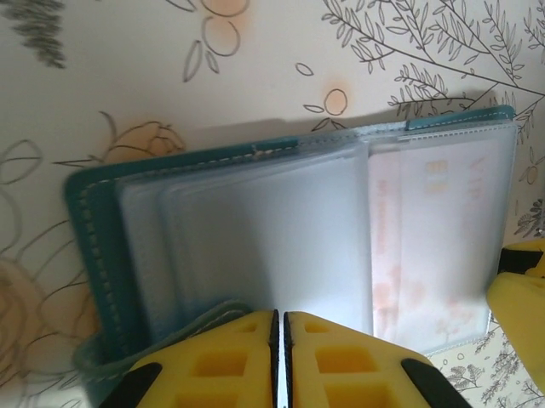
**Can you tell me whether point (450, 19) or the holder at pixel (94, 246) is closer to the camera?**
The holder at pixel (94, 246).

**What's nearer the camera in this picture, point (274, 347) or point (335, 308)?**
Point (274, 347).

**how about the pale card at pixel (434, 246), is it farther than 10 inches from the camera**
No.

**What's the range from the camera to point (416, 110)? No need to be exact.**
Approx. 5 inches.

